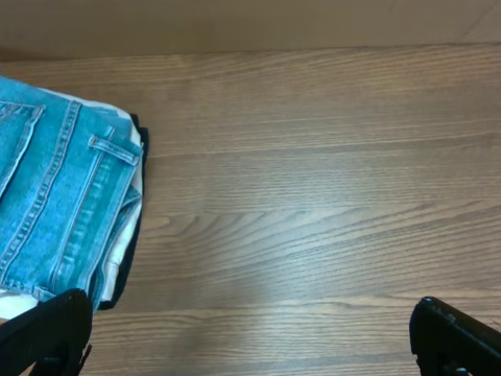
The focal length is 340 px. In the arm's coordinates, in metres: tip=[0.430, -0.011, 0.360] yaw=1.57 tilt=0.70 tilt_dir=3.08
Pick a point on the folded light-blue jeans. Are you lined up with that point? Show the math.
Folded light-blue jeans: at (14, 188)
Spot straight below the gripper: (237, 281)
Gap right in the picture: about -0.225 m
Gap up in the picture: about 0.088 m
Picture right, in the arm's axes = (cos(yaw), sin(yaw)) = (cos(1.57), sin(1.57)) = (0.001, 1.000)
Picture up, in the arm's axes = (-sin(yaw), cos(yaw)) = (-1.000, 0.001)
Move = gap right * picture right + gap up * picture up = -0.225 * (0.001, 1.000) + 0.088 * (-1.000, 0.001) = (-0.088, -0.225) m
Goal = tip + move = (0.430, -0.011) + (-0.088, -0.225) = (0.342, -0.236) m
Length of the move = sqrt((-0.088)^2 + (-0.225)^2) = 0.242 m
Lined up (within 0.02 m)? 0.242 >= 0.02, so no
